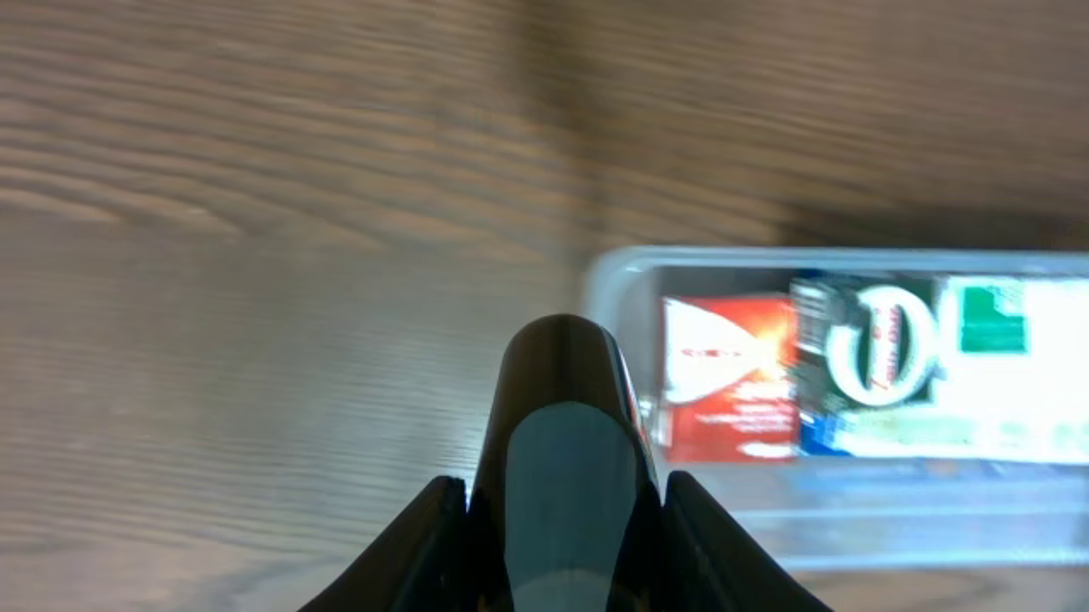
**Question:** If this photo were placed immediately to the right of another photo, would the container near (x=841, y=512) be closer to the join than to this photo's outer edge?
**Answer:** No

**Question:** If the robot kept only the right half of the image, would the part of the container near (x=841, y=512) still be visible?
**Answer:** Yes

